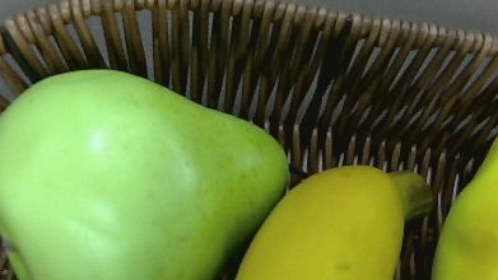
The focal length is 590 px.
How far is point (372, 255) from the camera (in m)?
0.143
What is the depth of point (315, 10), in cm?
17.8
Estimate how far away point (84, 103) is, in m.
0.152
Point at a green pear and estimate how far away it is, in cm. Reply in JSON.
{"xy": [122, 187], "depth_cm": 14.6}
